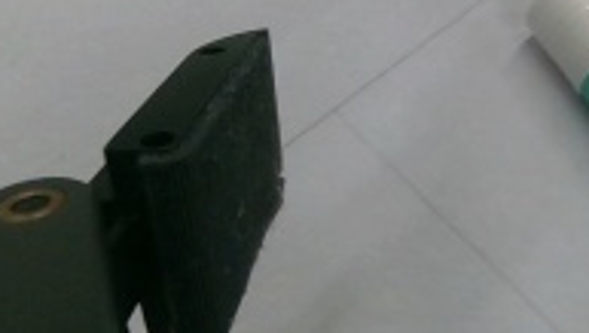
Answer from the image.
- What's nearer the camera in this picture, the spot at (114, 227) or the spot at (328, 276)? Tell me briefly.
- the spot at (114, 227)
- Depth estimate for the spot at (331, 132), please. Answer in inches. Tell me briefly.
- I'd say 6.7in.
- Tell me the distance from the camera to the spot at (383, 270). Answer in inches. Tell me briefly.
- The spot at (383, 270) sits about 6.1in away.
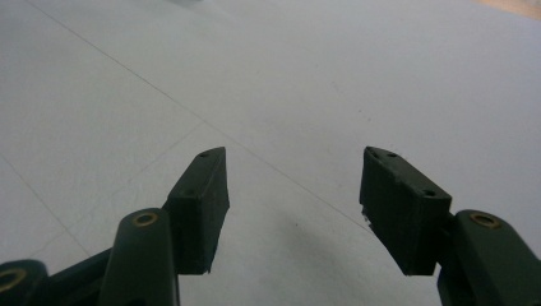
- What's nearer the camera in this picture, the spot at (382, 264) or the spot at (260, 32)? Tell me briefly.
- the spot at (382, 264)
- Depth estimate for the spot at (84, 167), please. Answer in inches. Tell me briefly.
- I'd say 6.1in.
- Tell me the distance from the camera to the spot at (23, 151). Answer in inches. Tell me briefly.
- The spot at (23, 151) sits about 6.3in away.
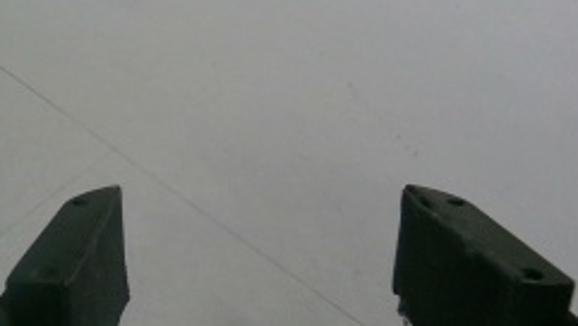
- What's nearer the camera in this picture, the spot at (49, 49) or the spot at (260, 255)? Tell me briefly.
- the spot at (260, 255)
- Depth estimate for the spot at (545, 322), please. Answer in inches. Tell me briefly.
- I'd say 2.9in.
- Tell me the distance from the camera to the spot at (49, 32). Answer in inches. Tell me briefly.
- The spot at (49, 32) sits about 8.6in away.
